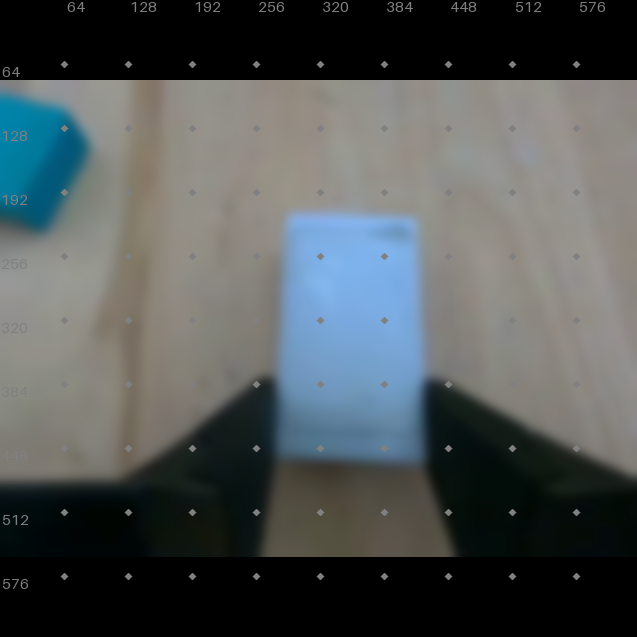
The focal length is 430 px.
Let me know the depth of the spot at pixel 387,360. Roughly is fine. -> 4 inches or so.
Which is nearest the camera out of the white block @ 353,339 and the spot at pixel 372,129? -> The white block @ 353,339, by the look of it.
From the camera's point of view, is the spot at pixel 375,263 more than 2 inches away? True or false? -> True.
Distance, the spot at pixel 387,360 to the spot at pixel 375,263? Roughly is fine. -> The distance is about 1 inch.
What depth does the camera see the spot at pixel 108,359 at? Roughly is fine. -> Close to 4 inches.
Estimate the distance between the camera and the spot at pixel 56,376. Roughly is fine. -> 4 inches.
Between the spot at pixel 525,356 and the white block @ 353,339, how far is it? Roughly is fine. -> Around 2 inches.
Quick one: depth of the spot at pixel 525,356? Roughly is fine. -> I'd say 5 inches.
